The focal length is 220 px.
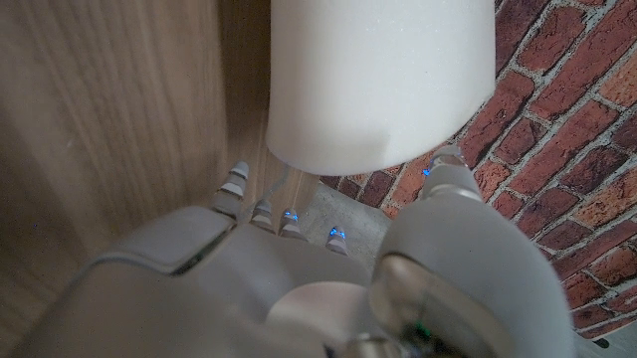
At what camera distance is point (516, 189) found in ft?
1.614

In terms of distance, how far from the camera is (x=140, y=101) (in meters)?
0.128

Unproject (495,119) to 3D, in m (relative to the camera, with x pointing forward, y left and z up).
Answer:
(0.449, -0.349, 0.126)

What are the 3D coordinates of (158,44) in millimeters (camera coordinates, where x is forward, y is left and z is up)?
(124, 92, 74)

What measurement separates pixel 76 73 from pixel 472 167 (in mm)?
604

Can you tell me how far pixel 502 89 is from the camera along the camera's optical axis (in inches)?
16.72

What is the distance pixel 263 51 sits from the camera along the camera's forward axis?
8.00 inches

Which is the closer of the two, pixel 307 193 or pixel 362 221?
pixel 307 193

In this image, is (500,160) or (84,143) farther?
(500,160)

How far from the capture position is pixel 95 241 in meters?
0.139

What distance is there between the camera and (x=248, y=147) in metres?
0.250

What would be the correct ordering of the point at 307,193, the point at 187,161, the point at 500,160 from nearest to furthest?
the point at 187,161 < the point at 500,160 < the point at 307,193

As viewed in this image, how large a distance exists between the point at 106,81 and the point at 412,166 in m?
0.551

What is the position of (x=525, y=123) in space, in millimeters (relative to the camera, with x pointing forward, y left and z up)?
(434, -396, 114)

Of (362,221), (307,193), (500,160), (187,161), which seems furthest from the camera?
(362,221)

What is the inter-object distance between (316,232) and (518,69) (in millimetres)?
547

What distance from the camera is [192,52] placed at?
0.469 feet

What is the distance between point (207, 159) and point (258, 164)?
0.305 ft

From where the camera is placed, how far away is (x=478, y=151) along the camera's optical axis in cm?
48.5

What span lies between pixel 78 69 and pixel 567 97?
2.065 ft

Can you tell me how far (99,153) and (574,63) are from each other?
0.626 m

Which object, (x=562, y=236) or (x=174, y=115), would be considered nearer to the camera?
(x=174, y=115)

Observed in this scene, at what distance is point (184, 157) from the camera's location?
0.573 feet
